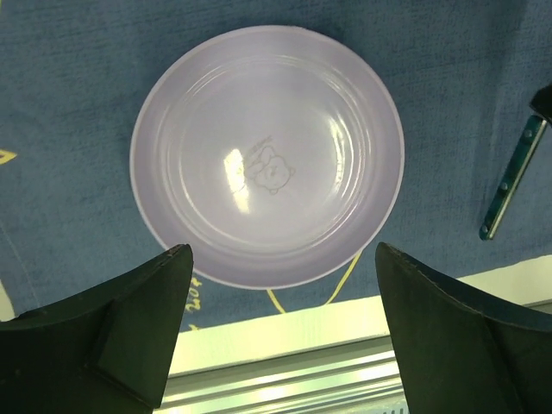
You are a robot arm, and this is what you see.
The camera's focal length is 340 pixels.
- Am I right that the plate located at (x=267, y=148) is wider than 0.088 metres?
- Yes.
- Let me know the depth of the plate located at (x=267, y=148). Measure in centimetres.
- ~26.0 centimetres.
